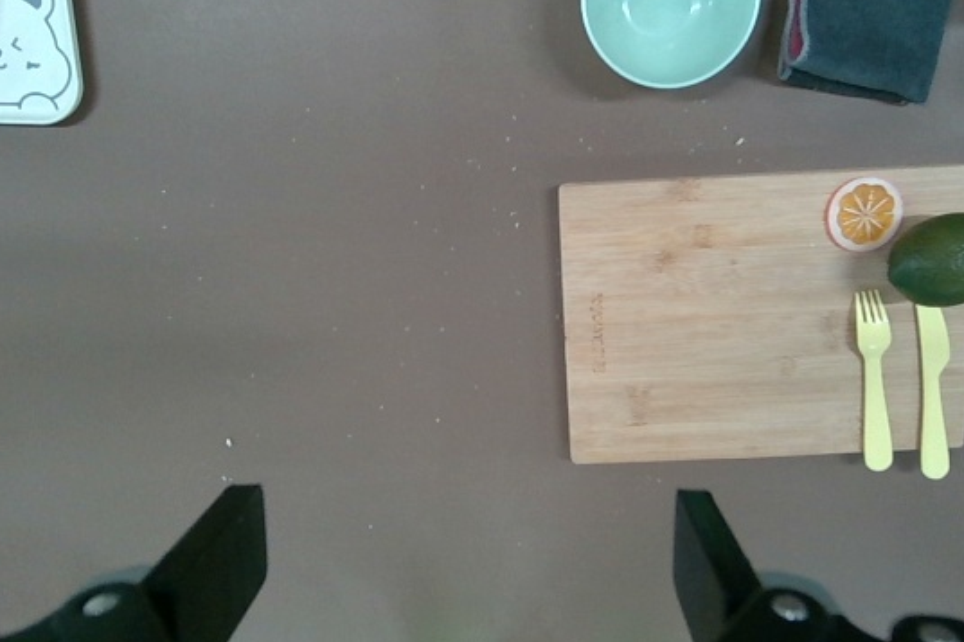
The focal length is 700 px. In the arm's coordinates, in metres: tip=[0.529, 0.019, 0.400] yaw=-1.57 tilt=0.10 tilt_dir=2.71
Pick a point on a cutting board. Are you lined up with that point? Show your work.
Cutting board: at (707, 286)
Spot straight below the gripper: (525, 222)
Offset right in the picture ≈ 0.143 m
Offset up in the picture ≈ -0.050 m
Picture right, in the arm's axes = (cos(yaw), sin(yaw)) = (cos(-1.57), sin(-1.57)) = (0.001, -1.000)
Picture up, in the arm's axes = (-sin(yaw), cos(yaw)) = (1.000, 0.001)
Move = offset right × picture right + offset up × picture up = 0.143 × (0.001, -1.000) + (-0.050) × (1.000, 0.001) = (-0.050, -0.143) m
Goal = tip + move = (0.529, 0.019) + (-0.050, -0.143) = (0.479, -0.124) m
Distance to move = √((-0.050)² + (-0.143)²) = 0.151 m
Lined up (within 0.02 m)? 0.151 ≥ 0.02, so no
